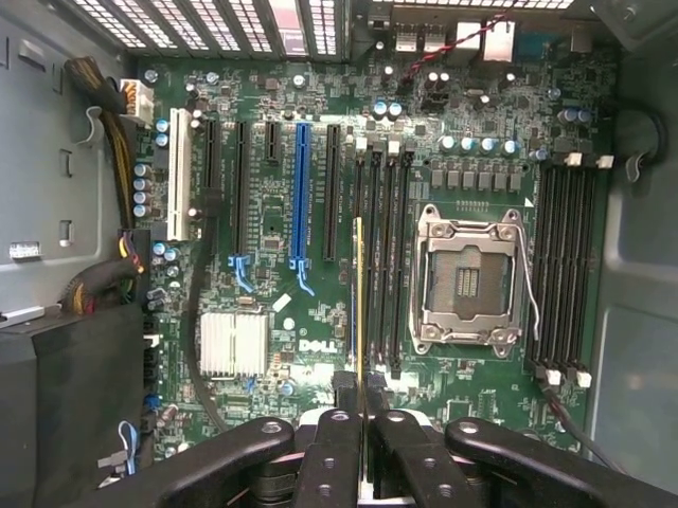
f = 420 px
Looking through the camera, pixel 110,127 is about ten inches away.
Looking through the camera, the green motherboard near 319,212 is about eleven inches away.
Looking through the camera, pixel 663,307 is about nine inches away.
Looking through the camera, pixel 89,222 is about ten inches away.
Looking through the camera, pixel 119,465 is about eight inches away.
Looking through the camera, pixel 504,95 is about eleven inches away.
